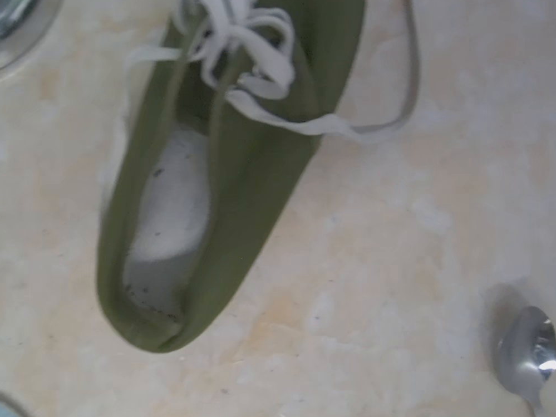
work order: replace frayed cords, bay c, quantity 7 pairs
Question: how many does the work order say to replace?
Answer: 7 pairs

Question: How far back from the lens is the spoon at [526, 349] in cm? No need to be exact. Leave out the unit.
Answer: 24

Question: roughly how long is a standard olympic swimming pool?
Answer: 50 metres

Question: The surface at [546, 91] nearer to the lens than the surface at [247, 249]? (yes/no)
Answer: no

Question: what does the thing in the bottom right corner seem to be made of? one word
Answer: metal

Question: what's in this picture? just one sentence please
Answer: a green shoe with white laces lies on a pale mottled surface, with a spoon at the lower right and parts of other round things at the left edge.

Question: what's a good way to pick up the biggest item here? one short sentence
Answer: pinch it by the rim near the heel and keep clear of the loose laces.

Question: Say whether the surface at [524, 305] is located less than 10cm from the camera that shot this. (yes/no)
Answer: no

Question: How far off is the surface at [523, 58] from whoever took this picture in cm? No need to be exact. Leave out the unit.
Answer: 28

